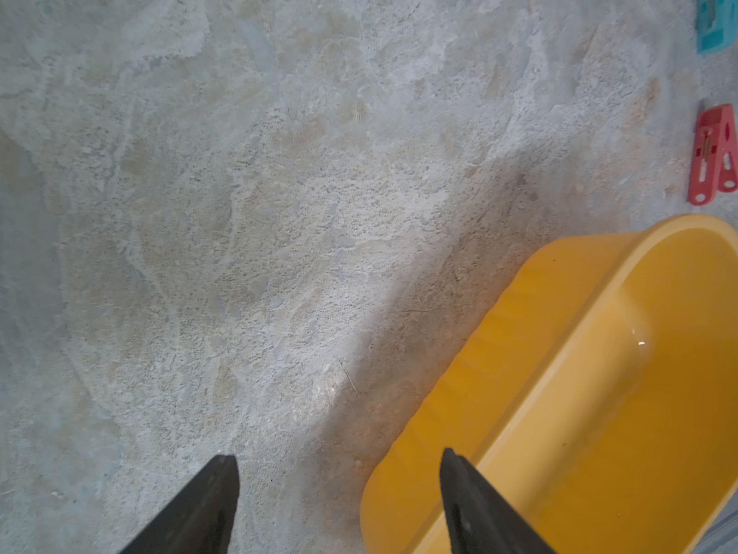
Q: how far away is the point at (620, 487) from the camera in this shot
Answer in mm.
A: I'd estimate 207 millimeters.
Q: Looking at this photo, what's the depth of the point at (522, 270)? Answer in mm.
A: The point at (522, 270) sits about 191 millimeters away.
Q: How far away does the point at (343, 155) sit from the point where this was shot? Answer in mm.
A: Looks like 158 millimeters.
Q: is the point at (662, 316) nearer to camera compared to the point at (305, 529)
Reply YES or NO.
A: NO
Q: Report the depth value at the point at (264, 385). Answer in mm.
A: Close to 161 millimeters.
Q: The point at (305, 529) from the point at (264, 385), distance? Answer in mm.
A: That's roughly 92 millimeters.
